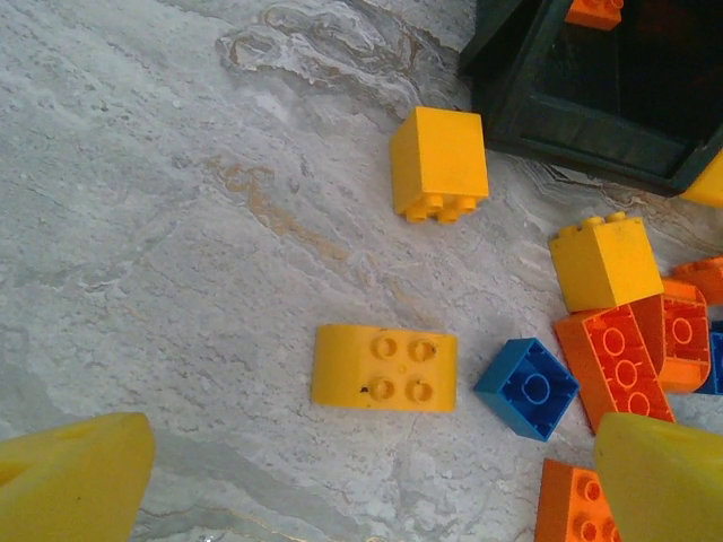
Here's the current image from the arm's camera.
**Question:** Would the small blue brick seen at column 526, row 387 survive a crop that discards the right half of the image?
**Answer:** no

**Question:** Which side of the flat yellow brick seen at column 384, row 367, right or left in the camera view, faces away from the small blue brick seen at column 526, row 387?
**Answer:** left

